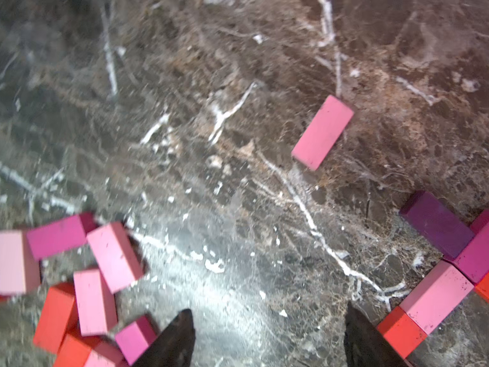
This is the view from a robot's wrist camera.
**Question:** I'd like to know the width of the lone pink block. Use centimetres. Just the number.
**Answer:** 2.8

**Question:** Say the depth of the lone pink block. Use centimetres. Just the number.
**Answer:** 20.2

